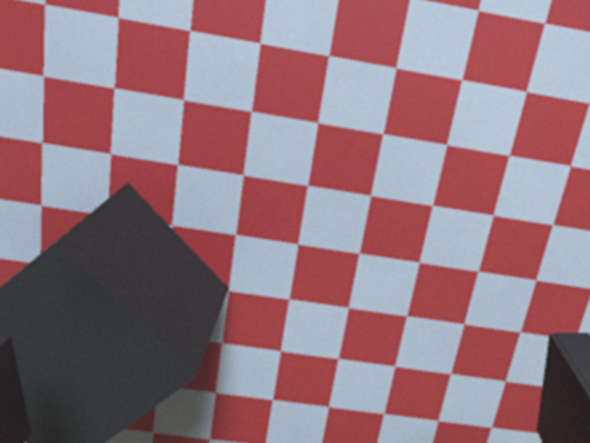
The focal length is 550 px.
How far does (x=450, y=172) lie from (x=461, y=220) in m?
0.014

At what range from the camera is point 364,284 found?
0.160 metres

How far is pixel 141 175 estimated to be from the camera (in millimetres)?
152

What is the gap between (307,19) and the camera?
0.135 metres

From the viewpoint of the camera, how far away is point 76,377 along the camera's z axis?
0.417 ft

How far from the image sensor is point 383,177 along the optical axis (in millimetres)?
148

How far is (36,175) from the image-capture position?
0.506ft

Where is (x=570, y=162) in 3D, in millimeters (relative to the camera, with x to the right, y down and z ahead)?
(75, -16, 143)

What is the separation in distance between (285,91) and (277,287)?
5.6 centimetres

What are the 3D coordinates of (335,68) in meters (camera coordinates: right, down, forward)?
(0.010, -0.039, 0.139)

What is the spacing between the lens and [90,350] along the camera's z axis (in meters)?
0.124

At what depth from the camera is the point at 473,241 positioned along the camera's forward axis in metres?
0.153
